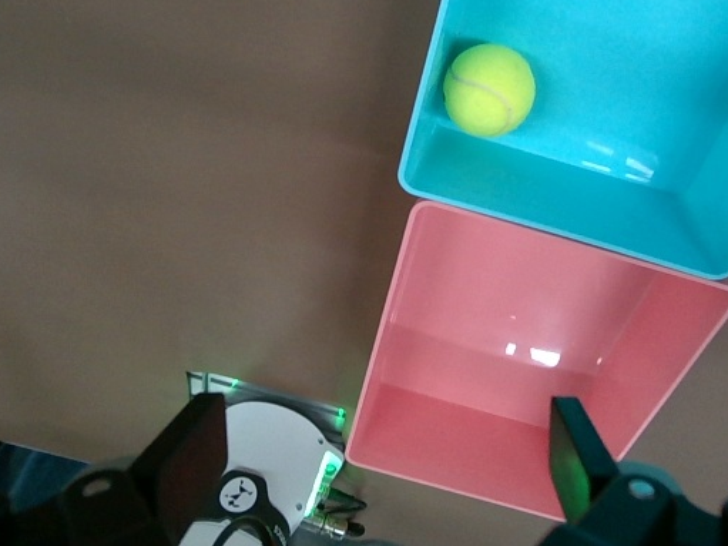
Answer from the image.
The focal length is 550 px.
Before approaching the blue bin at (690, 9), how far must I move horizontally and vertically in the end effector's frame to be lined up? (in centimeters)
Go 19.8 centimeters right and 17.3 centimeters up.
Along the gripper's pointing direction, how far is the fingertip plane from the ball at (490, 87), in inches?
8.8 inches along the approach axis.
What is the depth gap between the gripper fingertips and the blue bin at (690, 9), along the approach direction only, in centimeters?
24.4 centimeters or so.
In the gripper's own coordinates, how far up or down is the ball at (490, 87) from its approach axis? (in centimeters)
Move 11.6 centimeters up.
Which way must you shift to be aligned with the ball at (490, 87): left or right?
It's right for the ball at (490, 87).
